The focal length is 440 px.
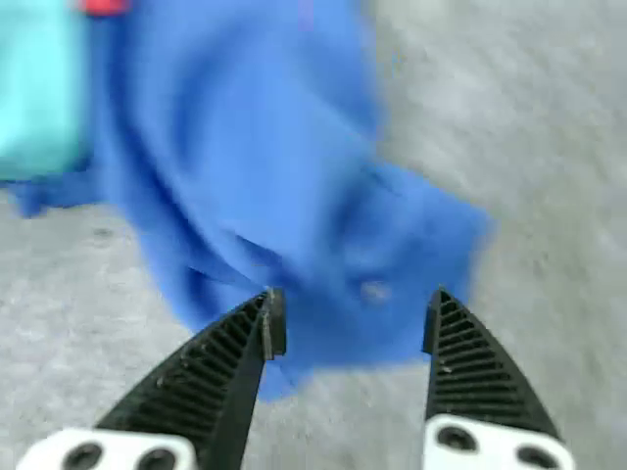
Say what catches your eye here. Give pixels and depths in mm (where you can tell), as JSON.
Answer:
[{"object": "turquoise cloth", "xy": [40, 87]}, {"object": "blue shirt", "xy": [284, 187], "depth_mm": 173}]

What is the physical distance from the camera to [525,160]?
0.195 m

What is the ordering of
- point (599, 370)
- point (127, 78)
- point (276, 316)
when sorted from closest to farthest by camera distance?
point (276, 316), point (127, 78), point (599, 370)

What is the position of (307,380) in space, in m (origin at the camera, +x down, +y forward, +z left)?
(0.071, 0.209, -0.002)

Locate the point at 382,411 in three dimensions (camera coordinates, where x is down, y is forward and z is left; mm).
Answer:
(88, 216, -39)

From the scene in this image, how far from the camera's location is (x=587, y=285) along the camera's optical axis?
206 mm

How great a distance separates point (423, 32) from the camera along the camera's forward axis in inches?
7.13

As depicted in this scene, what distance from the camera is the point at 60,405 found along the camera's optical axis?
0.691 ft

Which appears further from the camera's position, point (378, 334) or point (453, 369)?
point (378, 334)

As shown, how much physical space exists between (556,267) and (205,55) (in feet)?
0.580

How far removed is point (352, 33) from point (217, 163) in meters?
0.074

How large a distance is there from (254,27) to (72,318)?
149mm

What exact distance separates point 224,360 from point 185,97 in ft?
0.348

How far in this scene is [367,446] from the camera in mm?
219

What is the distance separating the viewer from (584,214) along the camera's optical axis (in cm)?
20.0

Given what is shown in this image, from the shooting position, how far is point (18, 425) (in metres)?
0.212

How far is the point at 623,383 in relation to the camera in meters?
0.217

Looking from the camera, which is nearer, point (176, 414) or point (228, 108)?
point (176, 414)
